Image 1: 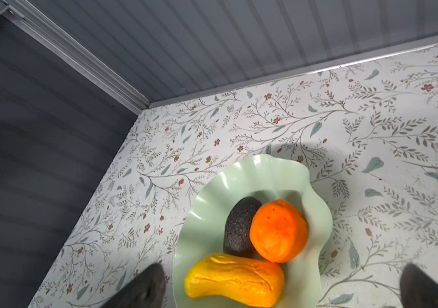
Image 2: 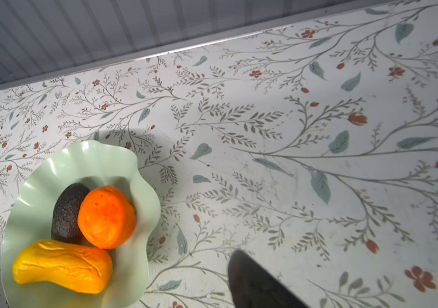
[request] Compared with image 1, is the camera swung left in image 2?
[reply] No.
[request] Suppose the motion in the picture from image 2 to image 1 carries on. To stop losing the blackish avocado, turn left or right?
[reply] Right.
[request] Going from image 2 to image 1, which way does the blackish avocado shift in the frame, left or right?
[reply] Right.
